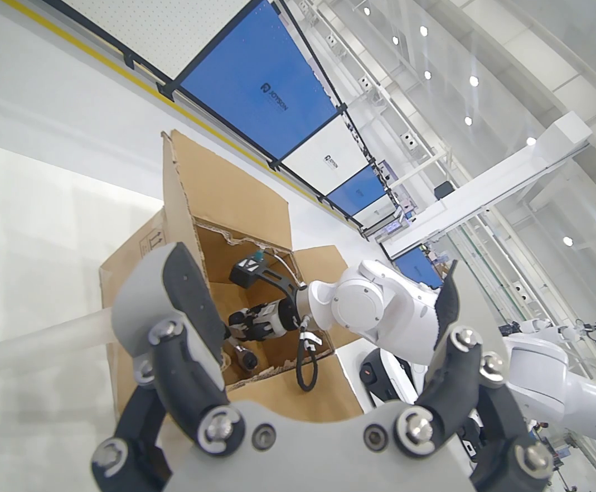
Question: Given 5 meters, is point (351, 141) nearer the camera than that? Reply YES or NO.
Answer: YES.

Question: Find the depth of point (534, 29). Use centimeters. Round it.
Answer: 564 centimeters.

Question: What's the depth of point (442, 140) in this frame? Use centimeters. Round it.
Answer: 729 centimeters.

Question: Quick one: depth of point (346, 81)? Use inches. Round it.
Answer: 247 inches.

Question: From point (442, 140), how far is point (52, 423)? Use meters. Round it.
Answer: 8.89 meters.

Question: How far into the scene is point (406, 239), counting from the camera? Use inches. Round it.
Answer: 285 inches.

